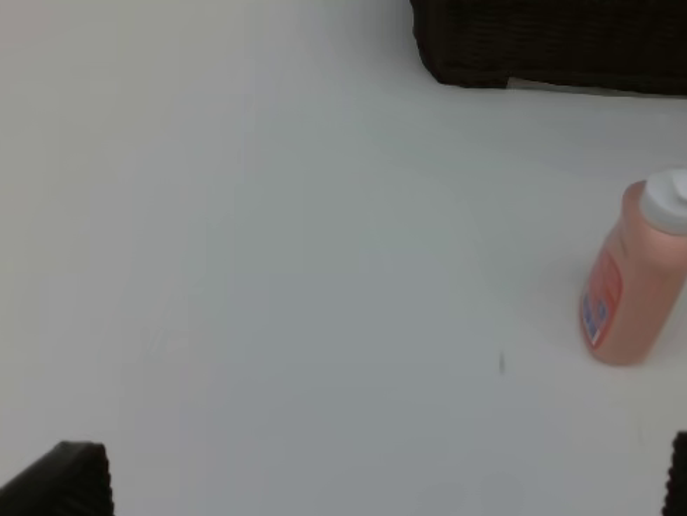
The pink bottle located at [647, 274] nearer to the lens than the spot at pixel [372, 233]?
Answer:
yes
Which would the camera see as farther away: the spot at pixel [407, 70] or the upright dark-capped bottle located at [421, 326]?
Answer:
not visible
